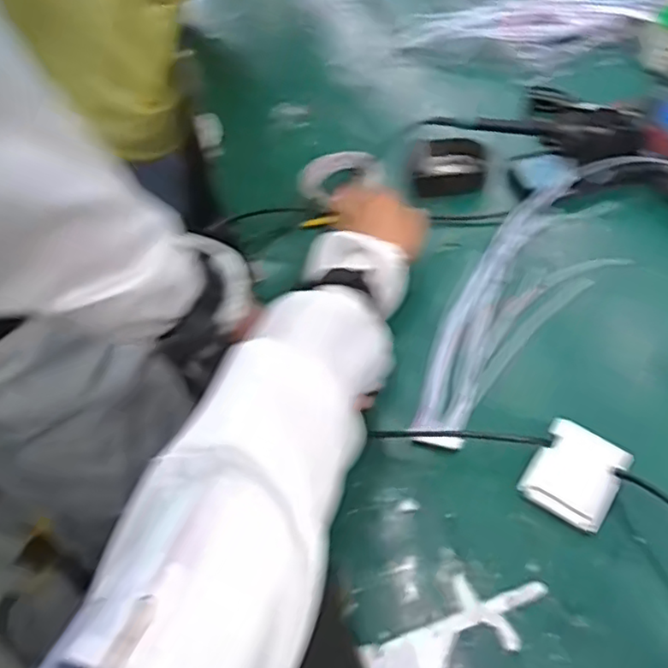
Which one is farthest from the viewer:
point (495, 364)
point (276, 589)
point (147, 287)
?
point (495, 364)

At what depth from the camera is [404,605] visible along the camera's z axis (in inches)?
19.61

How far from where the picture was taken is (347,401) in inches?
16.52

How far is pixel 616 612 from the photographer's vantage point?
485mm

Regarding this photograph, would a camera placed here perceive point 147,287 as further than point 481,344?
No

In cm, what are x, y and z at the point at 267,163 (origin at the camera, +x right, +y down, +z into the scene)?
(-8.5, -21.8, 80.5)

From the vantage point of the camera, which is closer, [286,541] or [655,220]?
[286,541]

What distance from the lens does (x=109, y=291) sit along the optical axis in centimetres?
37.7

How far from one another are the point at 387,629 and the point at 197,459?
0.231m

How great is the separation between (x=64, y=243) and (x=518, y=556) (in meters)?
0.404

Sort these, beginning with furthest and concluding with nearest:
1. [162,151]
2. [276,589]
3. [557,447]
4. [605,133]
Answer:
[162,151], [605,133], [557,447], [276,589]

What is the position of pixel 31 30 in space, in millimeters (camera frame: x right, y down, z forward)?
(-416, -417, 858)

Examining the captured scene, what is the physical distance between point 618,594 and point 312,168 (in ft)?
1.800

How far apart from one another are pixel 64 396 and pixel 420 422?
0.980 feet

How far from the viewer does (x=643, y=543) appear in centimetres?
51.3

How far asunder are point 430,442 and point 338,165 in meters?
0.374

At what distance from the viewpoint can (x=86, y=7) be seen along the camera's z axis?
0.862 metres

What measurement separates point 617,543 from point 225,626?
0.343 m

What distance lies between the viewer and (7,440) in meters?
0.534

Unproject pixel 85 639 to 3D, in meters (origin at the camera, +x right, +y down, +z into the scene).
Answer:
(-0.100, 0.123, 0.268)

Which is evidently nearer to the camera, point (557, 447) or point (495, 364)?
point (557, 447)

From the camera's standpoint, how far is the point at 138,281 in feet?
1.284

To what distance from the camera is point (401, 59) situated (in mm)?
925
